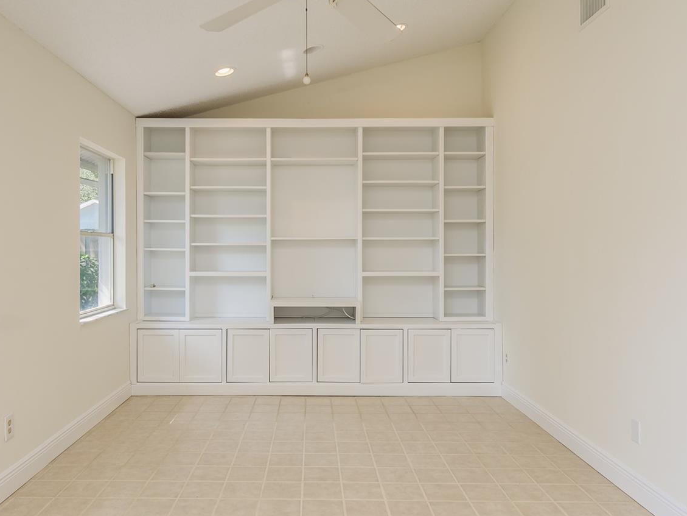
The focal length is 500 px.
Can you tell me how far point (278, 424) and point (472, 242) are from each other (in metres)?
2.52

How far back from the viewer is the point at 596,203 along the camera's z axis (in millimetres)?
2928

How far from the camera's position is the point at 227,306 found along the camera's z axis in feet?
15.8

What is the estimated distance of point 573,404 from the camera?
3215mm

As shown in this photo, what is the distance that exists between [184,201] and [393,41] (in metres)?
2.38

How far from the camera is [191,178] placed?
4.61m

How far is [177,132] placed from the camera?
4787 mm

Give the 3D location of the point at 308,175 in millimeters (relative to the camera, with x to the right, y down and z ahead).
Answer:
(-345, -806, 4856)

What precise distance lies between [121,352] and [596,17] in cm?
418

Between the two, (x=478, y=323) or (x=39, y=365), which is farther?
(x=478, y=323)

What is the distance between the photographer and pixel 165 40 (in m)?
3.07

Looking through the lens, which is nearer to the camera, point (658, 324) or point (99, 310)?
point (658, 324)

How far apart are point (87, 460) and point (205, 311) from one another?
1.98 meters

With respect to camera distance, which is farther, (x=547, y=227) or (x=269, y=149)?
(x=269, y=149)

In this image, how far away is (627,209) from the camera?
2644 millimetres

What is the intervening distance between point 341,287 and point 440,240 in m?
1.06

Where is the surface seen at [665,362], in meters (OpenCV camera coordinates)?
(1.50, 0.49, 2.39)

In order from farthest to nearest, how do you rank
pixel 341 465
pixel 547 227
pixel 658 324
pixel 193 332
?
pixel 193 332, pixel 547 227, pixel 341 465, pixel 658 324

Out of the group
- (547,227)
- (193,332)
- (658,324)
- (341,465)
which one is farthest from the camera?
(193,332)

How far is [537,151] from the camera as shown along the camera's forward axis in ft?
12.1

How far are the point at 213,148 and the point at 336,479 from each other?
10.8ft

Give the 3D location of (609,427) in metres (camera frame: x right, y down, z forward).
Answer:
(1.47, 0.94, 2.83)

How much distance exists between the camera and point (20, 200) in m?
2.65
